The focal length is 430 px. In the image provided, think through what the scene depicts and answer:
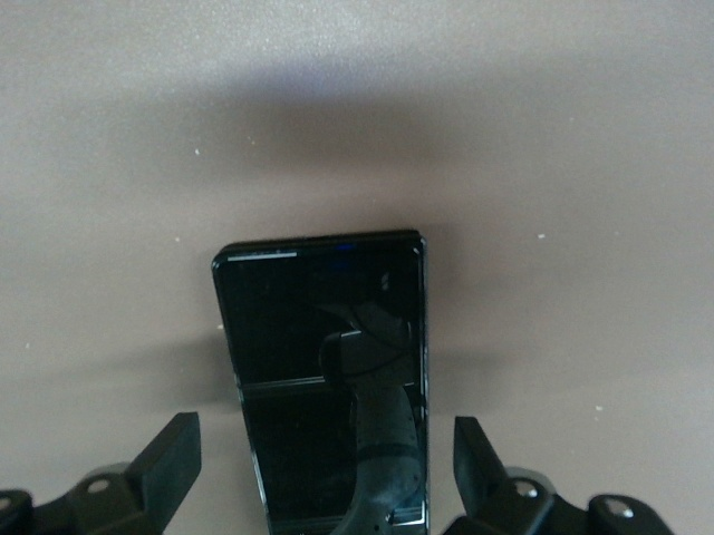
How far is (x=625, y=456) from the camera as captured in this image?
0.644 feet

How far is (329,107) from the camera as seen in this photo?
0.133 m

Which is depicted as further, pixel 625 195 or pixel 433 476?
pixel 433 476

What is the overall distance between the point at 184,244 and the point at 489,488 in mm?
120

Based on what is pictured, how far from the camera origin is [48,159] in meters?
0.135

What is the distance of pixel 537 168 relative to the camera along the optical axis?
14.3 centimetres

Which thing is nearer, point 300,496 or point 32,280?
point 32,280

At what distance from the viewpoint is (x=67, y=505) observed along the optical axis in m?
0.101

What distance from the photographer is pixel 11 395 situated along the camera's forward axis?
0.554 ft

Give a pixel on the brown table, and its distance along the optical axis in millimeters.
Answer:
[558,134], 139 millimeters

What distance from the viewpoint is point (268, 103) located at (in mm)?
131

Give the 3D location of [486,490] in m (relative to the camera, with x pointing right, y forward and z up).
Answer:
(0.034, 0.113, -0.059)

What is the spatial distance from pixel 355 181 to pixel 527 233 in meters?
0.063

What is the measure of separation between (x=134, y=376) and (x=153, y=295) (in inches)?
1.48

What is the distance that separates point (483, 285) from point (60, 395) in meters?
0.171

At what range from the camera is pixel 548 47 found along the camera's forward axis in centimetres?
12.8

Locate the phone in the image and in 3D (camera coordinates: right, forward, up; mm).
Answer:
[325,380], at (-13, 162, -42)

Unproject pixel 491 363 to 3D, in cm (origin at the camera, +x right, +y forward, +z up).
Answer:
(5.3, 17.3, -3.8)

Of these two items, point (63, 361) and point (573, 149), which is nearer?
point (573, 149)
